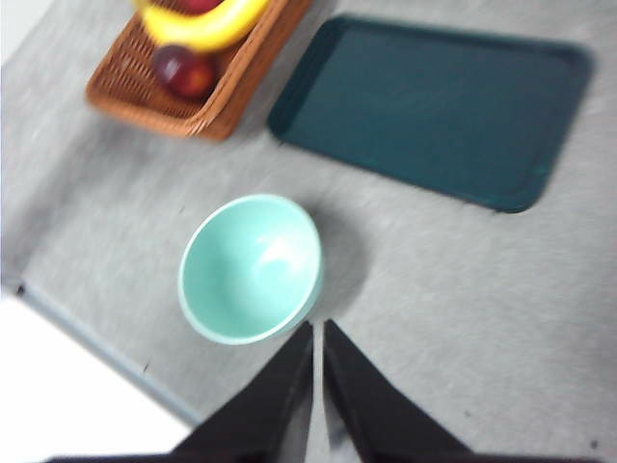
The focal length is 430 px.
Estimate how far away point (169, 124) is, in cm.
41.1
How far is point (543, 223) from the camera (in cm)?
32.5
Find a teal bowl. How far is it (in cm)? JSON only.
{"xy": [251, 266], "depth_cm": 38.7}
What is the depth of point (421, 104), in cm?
39.6
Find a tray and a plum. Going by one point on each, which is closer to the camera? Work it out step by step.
Tray: pixel (433, 106), depth ≈ 39.1 cm
Plum: pixel (183, 69), depth ≈ 44.0 cm
Comparison: 39.1 < 44.0
Answer: tray
